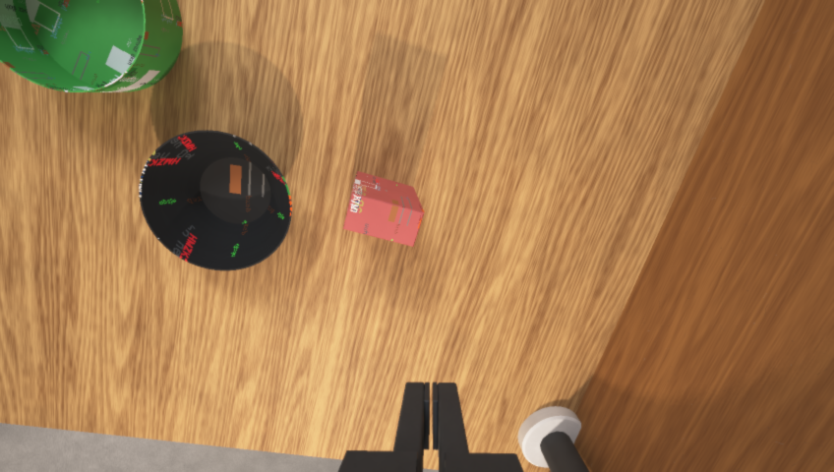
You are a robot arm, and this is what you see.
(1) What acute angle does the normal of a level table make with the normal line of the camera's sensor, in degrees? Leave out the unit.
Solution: 20
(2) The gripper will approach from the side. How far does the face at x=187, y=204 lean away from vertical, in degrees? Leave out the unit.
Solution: 30
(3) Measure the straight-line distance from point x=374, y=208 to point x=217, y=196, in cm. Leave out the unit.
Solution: 18
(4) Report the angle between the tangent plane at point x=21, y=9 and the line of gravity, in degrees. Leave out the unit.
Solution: 1
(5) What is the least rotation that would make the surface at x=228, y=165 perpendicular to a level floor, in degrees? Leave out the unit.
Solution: 90
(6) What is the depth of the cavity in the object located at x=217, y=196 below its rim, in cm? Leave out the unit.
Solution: 5
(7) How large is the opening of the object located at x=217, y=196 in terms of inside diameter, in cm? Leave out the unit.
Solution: 13
